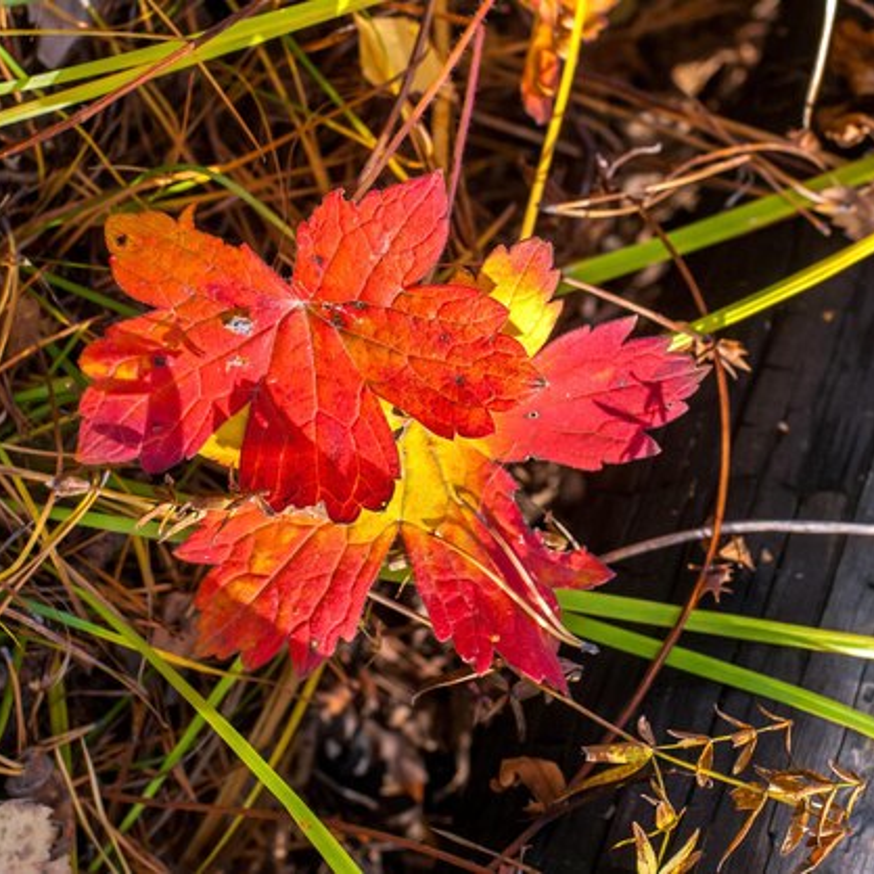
Prompt: Depth to the green grass blade seen at (852,180), please.
Response: It's about 0.332 metres away.

Prompt: What width must the gripper clear to close on the pale dried leaf fragment seen at (396,53)?
Response: Something like 0.014 metres.

Prompt: What does the red maple leaf seen at (450,504) measure lengthwise?
Response: close to 0.091 metres

Prompt: What distance separates the pale dried leaf fragment seen at (396,53) from the camera?
Response: Maybe 0.333 metres.

